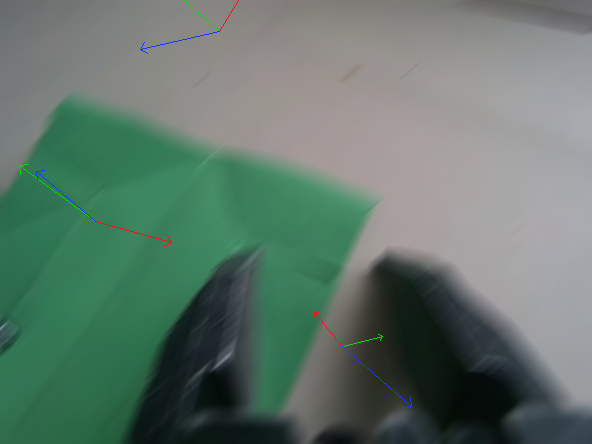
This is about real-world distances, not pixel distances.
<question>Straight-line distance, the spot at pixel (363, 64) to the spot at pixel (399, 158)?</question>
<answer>2.3 inches</answer>
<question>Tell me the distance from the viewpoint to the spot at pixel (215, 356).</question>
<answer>2.4 inches</answer>
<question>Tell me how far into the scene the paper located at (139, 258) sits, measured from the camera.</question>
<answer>4.8 inches</answer>
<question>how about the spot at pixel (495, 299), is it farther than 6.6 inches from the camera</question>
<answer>Nope</answer>
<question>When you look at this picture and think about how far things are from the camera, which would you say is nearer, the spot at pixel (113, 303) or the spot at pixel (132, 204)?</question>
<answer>The spot at pixel (113, 303)</answer>
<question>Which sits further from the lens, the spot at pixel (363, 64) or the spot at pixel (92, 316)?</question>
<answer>The spot at pixel (363, 64)</answer>
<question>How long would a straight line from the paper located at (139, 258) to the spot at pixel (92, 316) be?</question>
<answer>0.9 inches</answer>
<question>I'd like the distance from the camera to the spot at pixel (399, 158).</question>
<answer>5.1 inches</answer>
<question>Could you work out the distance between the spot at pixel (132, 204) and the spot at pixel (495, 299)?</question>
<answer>4.9 inches</answer>
